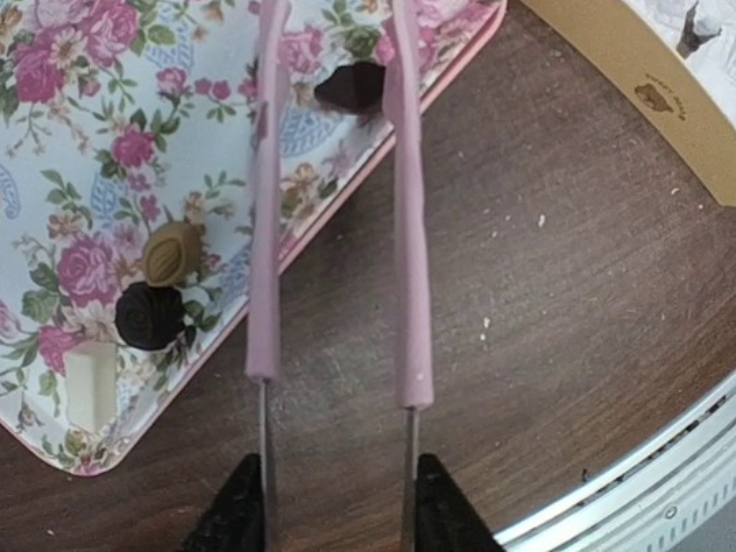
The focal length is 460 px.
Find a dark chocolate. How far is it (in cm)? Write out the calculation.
Pixel: (349, 89)
Edges: (345, 112), (352, 64)
Apparent size = √((352 - 345)² + (112 - 64)²) = 49 px
Real size ≈ 1.7 cm
Distance = focal length × real size / apparent size = 460 × 1.7 / 49 = 16.0 cm
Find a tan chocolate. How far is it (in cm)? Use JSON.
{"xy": [171, 255], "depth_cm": 15.7}
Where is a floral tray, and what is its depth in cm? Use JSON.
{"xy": [11, 171], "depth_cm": 16.3}
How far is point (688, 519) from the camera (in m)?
0.221
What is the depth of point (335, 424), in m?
0.193
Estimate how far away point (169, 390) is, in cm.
16.5
